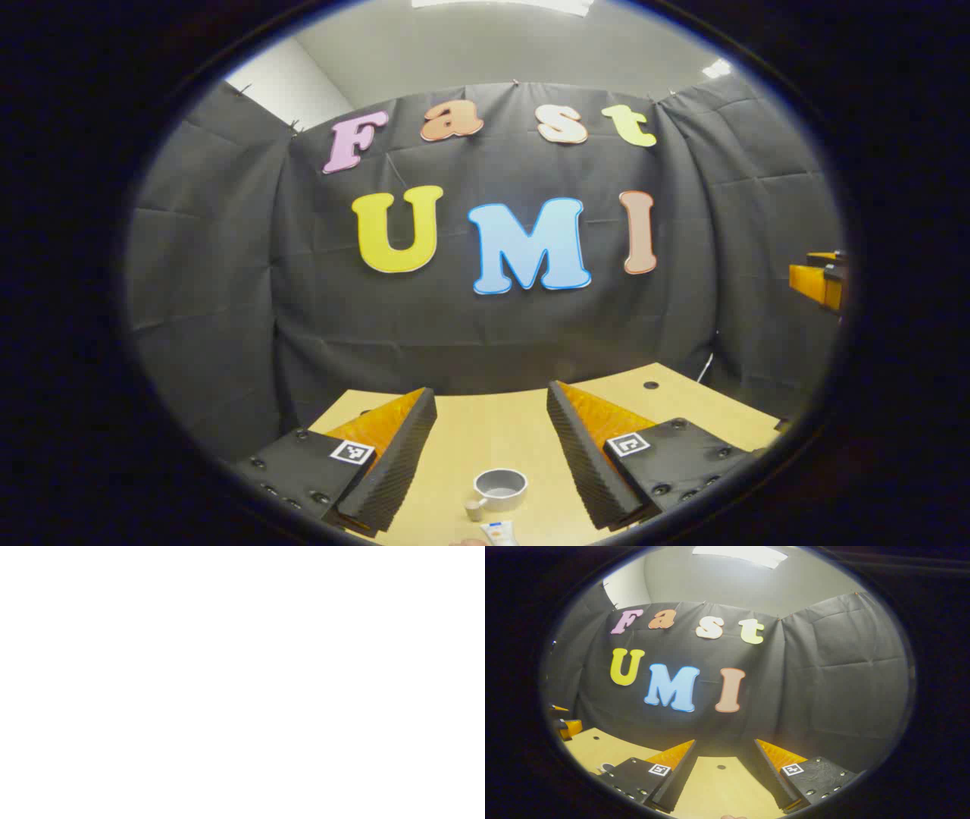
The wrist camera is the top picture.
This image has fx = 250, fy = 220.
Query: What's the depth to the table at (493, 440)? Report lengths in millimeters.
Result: Looks like 518 mm.
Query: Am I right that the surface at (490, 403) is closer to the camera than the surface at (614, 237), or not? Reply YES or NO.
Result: YES
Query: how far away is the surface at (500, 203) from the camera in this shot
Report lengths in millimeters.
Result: It's roughly 873 mm from the lens.
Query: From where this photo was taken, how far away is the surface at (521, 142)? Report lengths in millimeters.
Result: The surface at (521, 142) sits about 878 mm away.
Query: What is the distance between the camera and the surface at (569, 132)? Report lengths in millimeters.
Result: Maybe 848 mm.
